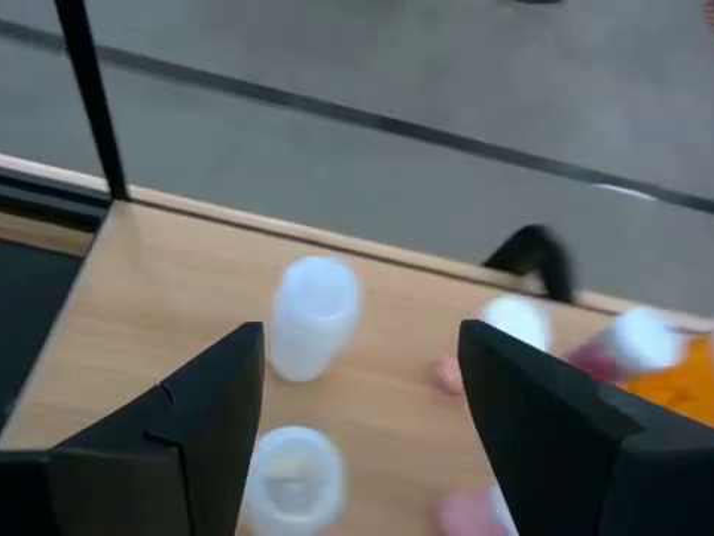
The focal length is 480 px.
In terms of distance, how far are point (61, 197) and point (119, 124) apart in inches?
49.84

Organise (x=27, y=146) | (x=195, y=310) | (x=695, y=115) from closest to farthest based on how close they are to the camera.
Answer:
(x=195, y=310), (x=27, y=146), (x=695, y=115)

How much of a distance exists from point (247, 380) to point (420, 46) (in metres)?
2.048

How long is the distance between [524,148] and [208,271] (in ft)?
5.581

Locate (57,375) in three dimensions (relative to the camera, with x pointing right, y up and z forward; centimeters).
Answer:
(-12.7, -4.6, 19.7)

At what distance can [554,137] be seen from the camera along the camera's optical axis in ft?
5.969

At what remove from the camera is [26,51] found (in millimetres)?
1421

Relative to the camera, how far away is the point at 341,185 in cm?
144.8

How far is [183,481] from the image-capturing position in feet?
0.199

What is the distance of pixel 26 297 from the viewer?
0.255m

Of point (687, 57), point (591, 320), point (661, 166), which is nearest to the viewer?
point (591, 320)

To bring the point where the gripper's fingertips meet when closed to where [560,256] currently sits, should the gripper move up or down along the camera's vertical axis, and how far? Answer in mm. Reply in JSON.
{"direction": "up", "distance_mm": 26}

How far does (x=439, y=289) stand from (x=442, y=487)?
10.0 cm

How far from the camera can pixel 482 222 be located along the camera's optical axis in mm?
1516

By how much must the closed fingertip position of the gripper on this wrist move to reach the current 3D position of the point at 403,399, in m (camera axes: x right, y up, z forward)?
(0.018, -0.044, 0.122)

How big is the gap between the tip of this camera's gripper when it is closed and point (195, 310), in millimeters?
144

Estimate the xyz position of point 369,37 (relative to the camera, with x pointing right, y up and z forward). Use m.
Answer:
(0.047, 0.885, 1.865)

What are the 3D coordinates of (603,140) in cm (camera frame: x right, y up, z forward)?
(93.2, 48.3, 188.5)

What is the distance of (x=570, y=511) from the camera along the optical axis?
0.070 m

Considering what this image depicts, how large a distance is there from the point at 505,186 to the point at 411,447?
151.7 cm

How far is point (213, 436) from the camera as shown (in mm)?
71

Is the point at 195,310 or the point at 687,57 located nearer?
the point at 195,310

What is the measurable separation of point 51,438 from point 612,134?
213.2 centimetres

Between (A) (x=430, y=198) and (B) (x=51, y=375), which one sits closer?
(B) (x=51, y=375)

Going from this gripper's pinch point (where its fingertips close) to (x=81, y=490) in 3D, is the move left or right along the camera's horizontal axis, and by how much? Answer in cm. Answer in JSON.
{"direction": "left", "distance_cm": 2.8}

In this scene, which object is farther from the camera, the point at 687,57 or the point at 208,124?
the point at 687,57

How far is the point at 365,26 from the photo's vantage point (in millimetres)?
1900
